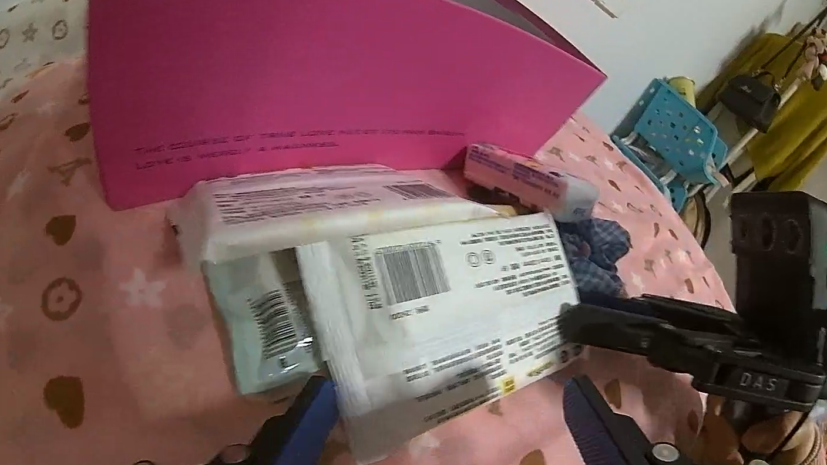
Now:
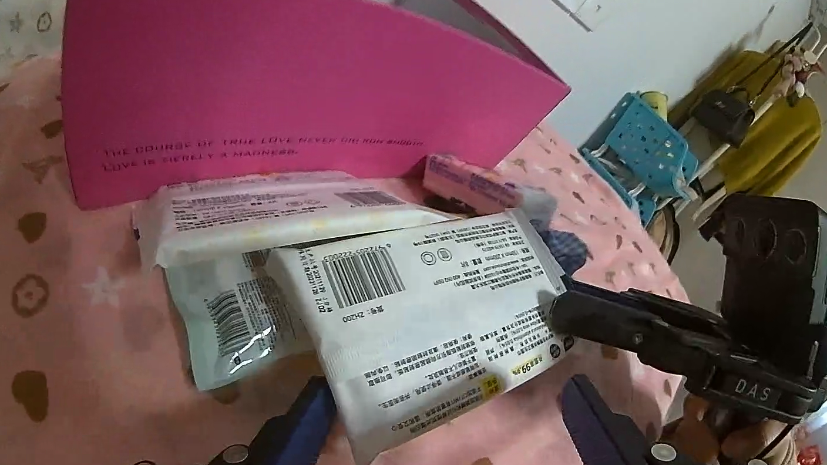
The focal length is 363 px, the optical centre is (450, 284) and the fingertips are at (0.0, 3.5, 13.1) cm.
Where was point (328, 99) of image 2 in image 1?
[368, 90]
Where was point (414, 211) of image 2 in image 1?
[465, 204]
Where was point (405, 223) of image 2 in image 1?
[456, 216]
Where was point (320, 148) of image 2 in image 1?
[362, 140]
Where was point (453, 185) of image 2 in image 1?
[495, 174]
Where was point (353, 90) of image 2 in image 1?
[393, 80]
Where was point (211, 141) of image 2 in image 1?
[248, 135]
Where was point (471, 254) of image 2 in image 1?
[511, 258]
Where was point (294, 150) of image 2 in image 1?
[335, 142]
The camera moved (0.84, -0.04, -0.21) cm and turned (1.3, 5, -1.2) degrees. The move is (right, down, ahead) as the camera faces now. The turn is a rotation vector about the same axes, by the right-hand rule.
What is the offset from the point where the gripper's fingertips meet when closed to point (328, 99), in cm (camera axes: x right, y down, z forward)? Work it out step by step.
In image 1: (368, 90)
Lens distortion: too large to triangulate
Depth ≈ 13.9 cm
Right of the camera ≈ -5.4 cm
Down from the camera ≈ -8.2 cm
Offset = (right, down, depth) - fingertips = (-5.4, -8.2, 13.9) - (0.0, 3.5, 13.1) = (-5.4, -11.7, 0.8) cm
Between the fingers? no
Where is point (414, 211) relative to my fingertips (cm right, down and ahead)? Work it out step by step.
In image 1: (465, 204)
Lens distortion: small
With the camera's turn undone = (465, 204) rotated by (-1.3, -5, 1.2) degrees = (435, 213)
Shift in x = 435 - 414 = 21 px
Pixels from centre = 435 - 450 = -15 px
Depth = (focal length * move right - pixels from centre * move ahead) / shift = (363 * 0.84 - (-15) * (-0.21)) / 21 = (304.92 - 3.15) / 21 = 301.77 / 21 = 14.4 cm
Right of the camera = (x - centre x) * depth / focal length = (414 - 450) * 14.4 / 363 = -1.4 cm
Down from the camera = (y - centre y) * depth / focal length = (211 - 284) * 14.4 / 363 = -2.9 cm
Offset = (right, down, depth) - fingertips = (-1.4, -2.9, 14.4) - (0.0, 3.5, 13.1) = (-1.4, -6.4, 1.3) cm
Between the fingers? no
